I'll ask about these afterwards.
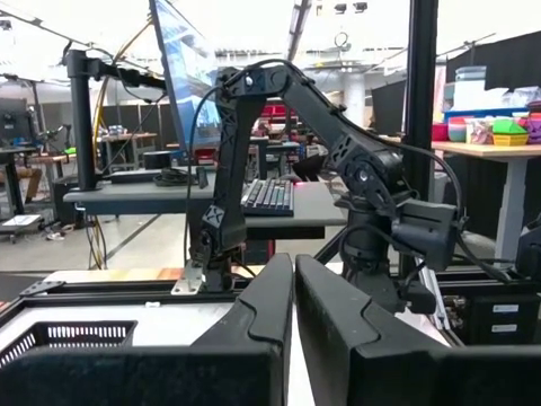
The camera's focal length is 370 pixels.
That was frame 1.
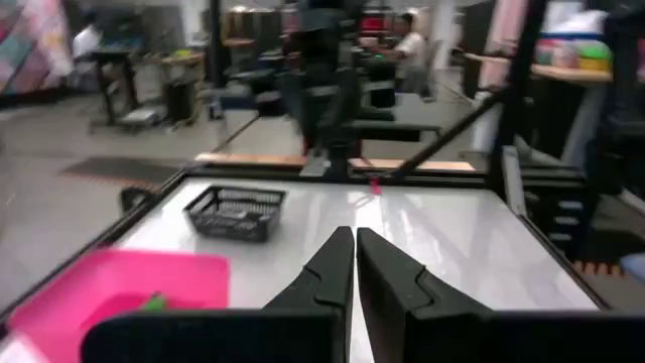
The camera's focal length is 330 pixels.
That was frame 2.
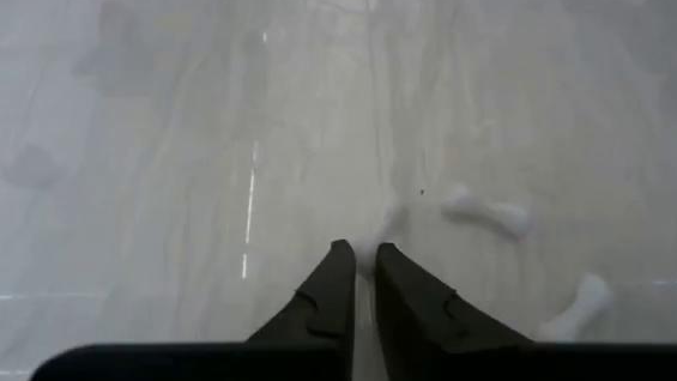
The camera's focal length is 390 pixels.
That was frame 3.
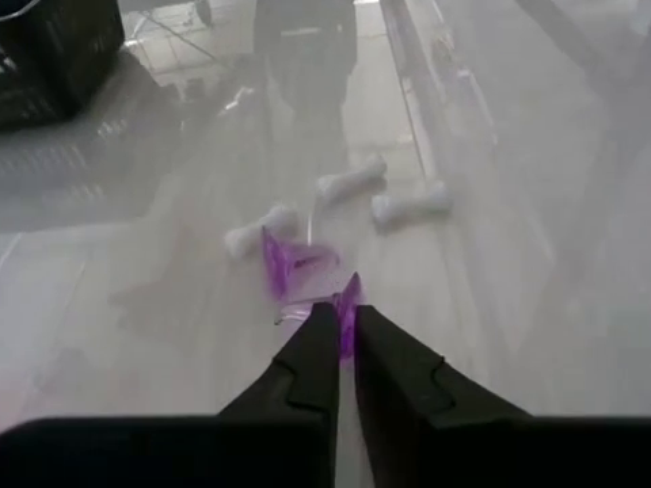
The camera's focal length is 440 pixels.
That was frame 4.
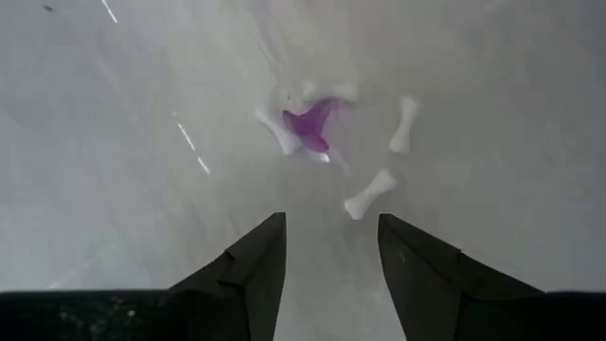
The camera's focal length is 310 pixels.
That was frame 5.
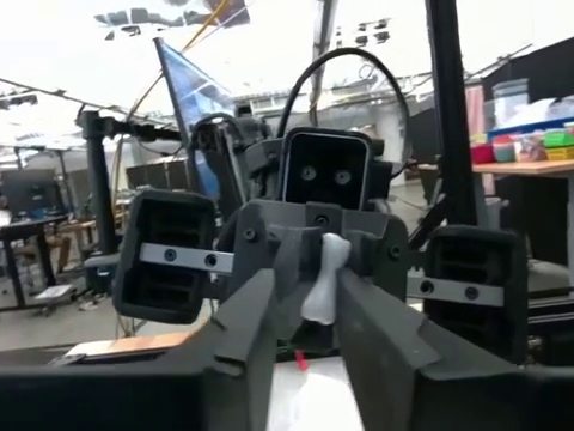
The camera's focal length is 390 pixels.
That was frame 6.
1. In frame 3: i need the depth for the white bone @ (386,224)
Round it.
0.1m
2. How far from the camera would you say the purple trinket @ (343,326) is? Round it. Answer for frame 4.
0.1m
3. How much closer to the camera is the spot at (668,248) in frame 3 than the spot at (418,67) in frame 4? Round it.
0.1m
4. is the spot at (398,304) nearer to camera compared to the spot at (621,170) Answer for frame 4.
yes
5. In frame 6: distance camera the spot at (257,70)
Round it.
4.3m
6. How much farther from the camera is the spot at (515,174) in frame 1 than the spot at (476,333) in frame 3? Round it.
2.0m
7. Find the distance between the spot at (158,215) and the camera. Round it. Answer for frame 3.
0.1m
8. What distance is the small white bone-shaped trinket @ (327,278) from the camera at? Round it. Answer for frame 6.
0.1m
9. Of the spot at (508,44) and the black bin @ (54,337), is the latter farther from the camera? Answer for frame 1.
no
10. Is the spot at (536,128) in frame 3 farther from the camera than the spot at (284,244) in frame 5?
yes
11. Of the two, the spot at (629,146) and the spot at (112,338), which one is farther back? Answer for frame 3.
the spot at (629,146)
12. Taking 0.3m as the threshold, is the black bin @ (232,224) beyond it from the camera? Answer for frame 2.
yes
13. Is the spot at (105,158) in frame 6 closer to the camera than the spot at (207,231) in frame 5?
no
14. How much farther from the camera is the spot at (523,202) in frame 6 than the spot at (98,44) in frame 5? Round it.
2.9m
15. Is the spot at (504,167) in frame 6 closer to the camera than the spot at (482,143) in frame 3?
no
